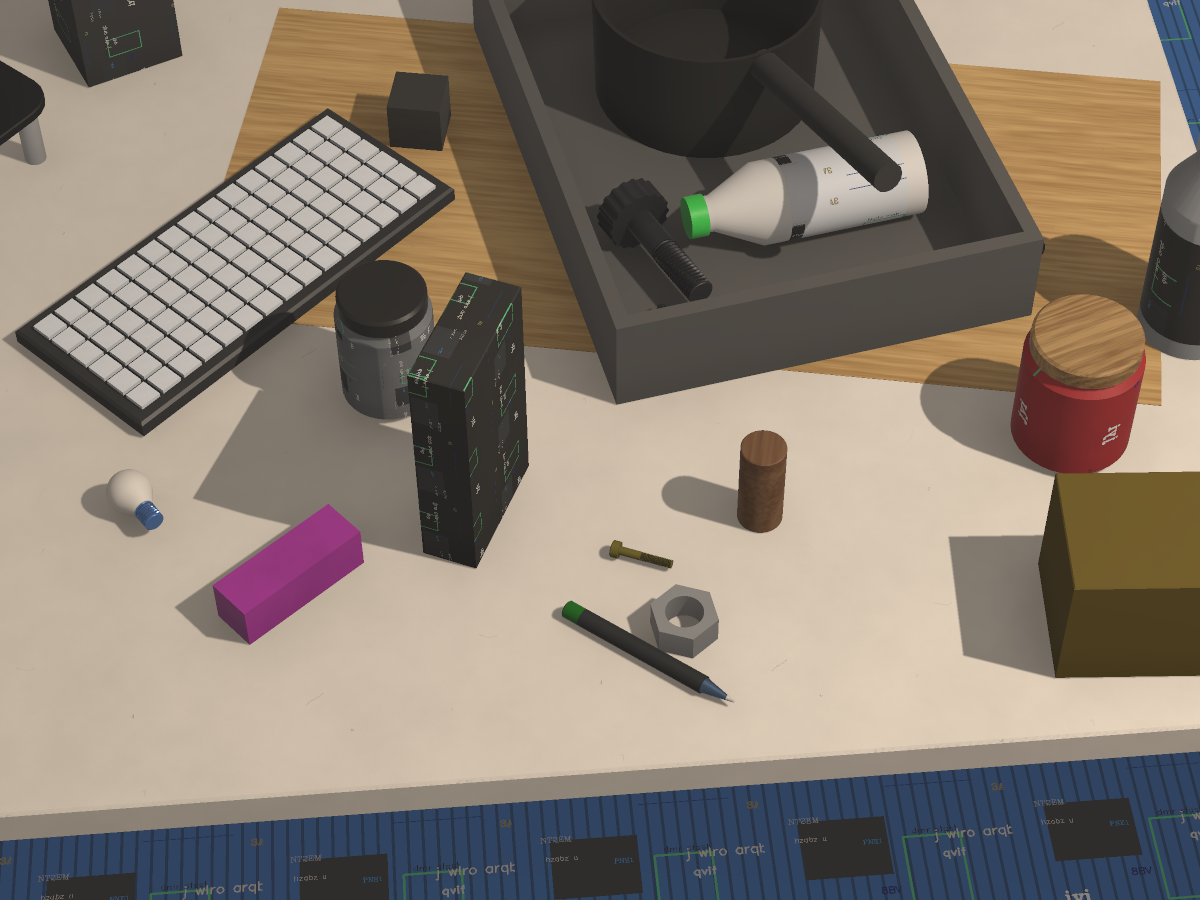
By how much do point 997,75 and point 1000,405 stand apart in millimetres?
332

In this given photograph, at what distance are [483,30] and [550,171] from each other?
0.201 m

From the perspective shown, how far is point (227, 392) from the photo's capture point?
1821 millimetres

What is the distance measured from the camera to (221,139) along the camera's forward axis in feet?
6.502

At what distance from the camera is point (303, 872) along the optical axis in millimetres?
2309

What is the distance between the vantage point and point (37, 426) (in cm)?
180.2

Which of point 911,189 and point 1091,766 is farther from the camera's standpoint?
point 1091,766

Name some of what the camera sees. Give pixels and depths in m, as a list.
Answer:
- block (418, 111): 1.944 m
- bolt (642, 225): 1.871 m

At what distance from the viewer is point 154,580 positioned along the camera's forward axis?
5.634 ft

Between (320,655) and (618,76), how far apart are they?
51.3 centimetres

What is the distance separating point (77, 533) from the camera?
5.716 ft

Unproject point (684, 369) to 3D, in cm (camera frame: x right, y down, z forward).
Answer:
(5.7, -5.4, 180.3)

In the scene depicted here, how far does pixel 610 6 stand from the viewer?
6.584 feet

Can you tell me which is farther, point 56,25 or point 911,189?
point 56,25

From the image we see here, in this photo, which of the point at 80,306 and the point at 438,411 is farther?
the point at 80,306

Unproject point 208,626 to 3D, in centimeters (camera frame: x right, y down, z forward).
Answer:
(-24.8, 11.2, 169.3)

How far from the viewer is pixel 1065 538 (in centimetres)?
162.0

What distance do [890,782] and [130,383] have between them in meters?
0.871
